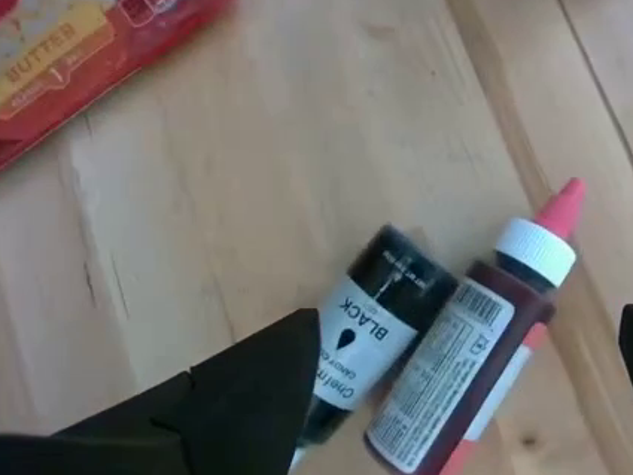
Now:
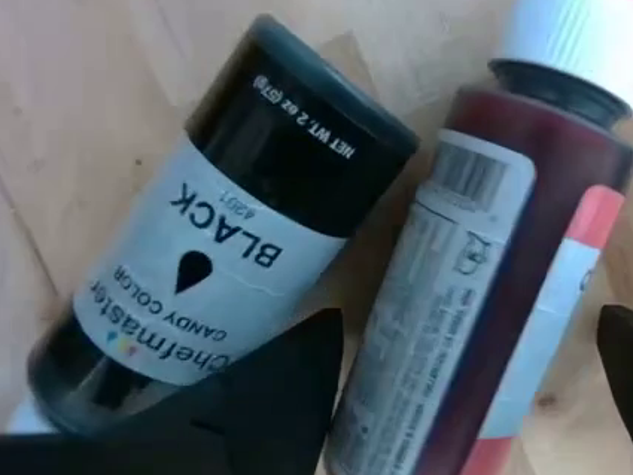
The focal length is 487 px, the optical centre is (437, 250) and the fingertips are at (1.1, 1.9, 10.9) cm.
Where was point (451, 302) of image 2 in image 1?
[464, 366]
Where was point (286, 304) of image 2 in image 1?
[387, 361]
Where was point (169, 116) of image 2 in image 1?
[315, 261]
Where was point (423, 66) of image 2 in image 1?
[456, 245]
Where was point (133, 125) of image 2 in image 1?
[297, 267]
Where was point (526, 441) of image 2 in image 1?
[515, 463]
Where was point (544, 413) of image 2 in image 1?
[527, 448]
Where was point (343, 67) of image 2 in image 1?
[415, 243]
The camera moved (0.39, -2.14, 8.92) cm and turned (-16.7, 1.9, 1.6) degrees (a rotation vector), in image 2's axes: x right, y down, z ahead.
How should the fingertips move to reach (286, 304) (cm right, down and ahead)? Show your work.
Match in image 1: (387, 361)
Lens distortion: small
With the camera's turn undone = (387, 361) rotated by (16.7, -1.9, -1.6) degrees = (373, 219)
Parallax in x = 373 - 286 = 87 px
Pixels from centre = 373 - 437 = -64 px
Depth = (focal length · move right - pixels from centre · move ahead) / parallax = (487 · 0.39 - (-64) · 8.92) / 87 = (189.93 - (-570.88)) / 87 = 760.81 / 87 = 8.7 cm
Right of the camera = (x - centre x) · depth / focal length = (286 - 437) · 8.7 / 487 = -2.7 cm
Down from the camera = (y - centre y) · depth / focal length = (304 - 250) · 8.7 / 487 = 1.0 cm
Offset = (right, down, depth) - fingertips = (-2.7, 1.0, 8.7) - (1.1, 1.9, 10.9) = (-3.8, -0.9, -2.2) cm
Is that point where the fingertips would close? maybe
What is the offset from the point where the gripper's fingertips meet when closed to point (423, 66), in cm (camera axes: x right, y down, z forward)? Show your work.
Match in image 1: (456, 245)
Lens distortion: small
With the camera's turn undone = (456, 245) rotated by (16.7, -1.9, -1.6) degrees = (438, 98)
Parallax in y = 98 - 66 = 32 px
Pixels from centre = 98 - 250 = -152 px
Depth = (focal length · move down - pixels from centre · move ahead) / parallax = (487 · (-2.14) - (-152) · 8.92) / 32 = (-1042.18 - (-1355.84)) / 32 = 313.66 / 32 = 9.8 cm
Right of the camera = (x - centre x) · depth / focal length = (423 - 437) · 9.8 / 487 = -0.3 cm
Down from the camera = (y - centre y) · depth / focal length = (66 - 250) · 9.8 / 487 = -3.7 cm
Offset = (right, down, depth) - fingertips = (-0.3, -3.7, 9.8) - (1.1, 1.9, 10.9) = (-1.4, -5.6, -1.1) cm
Is that point where the fingertips would close? no
